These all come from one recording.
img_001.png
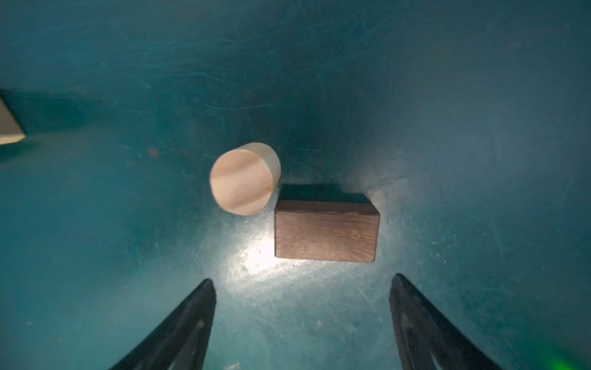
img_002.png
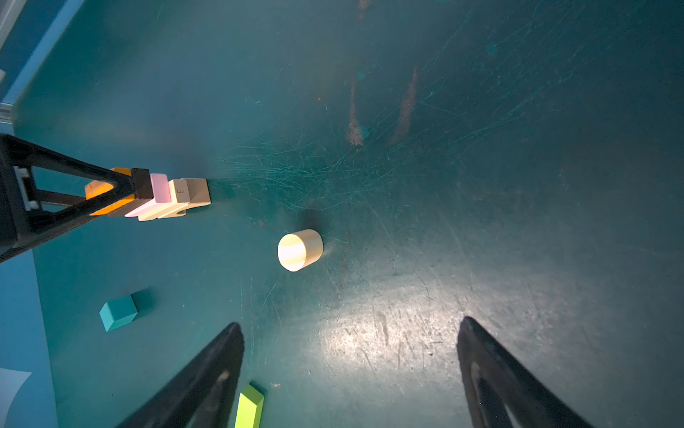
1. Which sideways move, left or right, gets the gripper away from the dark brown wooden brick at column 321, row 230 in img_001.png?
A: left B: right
A
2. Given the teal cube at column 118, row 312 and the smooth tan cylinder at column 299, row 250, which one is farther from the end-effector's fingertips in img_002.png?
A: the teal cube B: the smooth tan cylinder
A
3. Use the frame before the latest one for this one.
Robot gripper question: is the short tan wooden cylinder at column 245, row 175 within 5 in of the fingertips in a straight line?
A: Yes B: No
A
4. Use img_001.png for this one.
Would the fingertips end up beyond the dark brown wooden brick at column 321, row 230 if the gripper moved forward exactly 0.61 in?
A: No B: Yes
A
